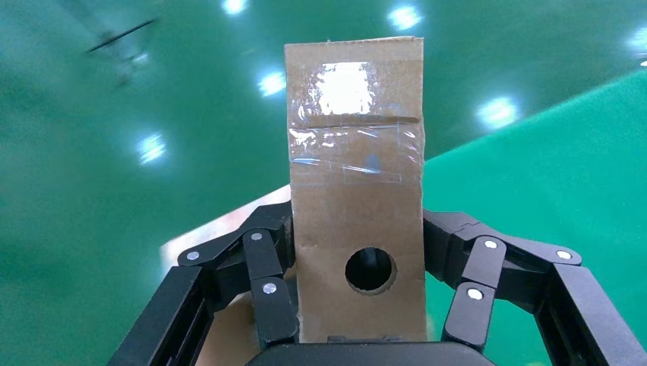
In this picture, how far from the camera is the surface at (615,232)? 52.1 centimeters
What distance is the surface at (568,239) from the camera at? 53.4 centimeters
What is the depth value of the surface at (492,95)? 61.5 centimeters
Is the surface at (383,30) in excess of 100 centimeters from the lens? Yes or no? No
